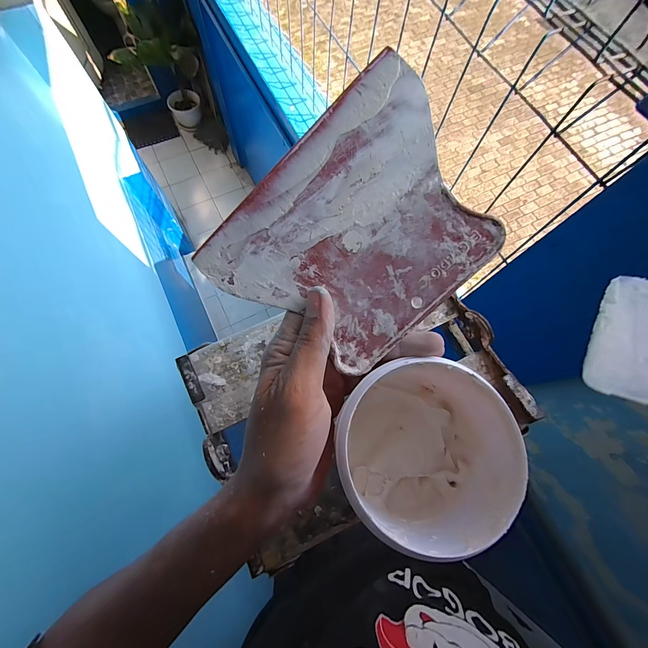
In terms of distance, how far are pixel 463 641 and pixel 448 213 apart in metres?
0.352

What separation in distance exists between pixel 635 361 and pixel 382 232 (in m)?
0.131

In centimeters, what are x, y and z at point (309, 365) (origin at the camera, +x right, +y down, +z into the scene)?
(-0.8, 2.3, 17.0)

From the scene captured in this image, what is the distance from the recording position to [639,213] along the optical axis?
1.098ft

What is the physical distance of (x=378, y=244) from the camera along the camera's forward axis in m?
0.186

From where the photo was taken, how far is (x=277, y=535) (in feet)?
0.828

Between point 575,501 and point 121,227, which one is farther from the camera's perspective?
point 121,227

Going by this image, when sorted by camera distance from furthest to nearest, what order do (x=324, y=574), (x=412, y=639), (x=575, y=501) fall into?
(x=575, y=501) > (x=324, y=574) > (x=412, y=639)

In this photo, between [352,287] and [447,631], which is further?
[447,631]

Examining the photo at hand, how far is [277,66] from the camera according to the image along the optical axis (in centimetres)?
130.5

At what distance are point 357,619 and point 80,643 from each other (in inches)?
8.39

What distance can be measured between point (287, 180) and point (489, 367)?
252 mm

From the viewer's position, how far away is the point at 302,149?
182 mm

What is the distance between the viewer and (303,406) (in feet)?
0.523

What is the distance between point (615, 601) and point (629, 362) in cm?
99.2

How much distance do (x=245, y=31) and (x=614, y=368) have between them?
1855 mm

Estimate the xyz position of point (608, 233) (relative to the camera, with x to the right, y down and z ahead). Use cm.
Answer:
(35.2, -11.2, 37.3)

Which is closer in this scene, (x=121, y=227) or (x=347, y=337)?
(x=347, y=337)

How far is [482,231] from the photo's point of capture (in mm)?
181

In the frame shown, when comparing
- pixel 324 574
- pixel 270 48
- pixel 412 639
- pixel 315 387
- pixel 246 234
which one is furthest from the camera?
pixel 270 48

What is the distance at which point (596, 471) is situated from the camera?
0.610 m

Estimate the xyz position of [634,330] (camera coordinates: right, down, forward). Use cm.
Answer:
(13.4, 0.3, 13.0)

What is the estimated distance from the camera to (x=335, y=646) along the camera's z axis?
0.247 meters
